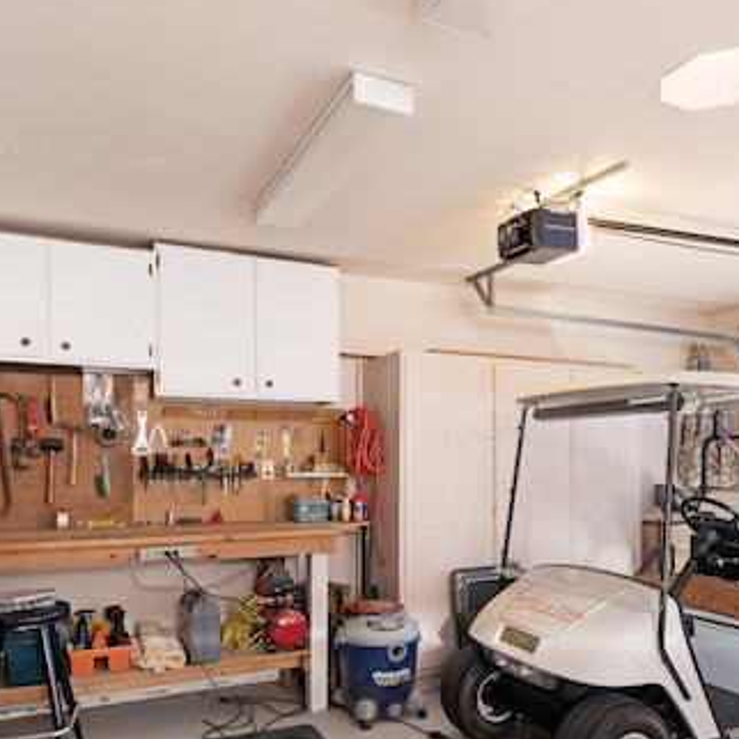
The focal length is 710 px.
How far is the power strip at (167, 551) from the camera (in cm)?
375.4
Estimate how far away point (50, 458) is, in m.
4.059
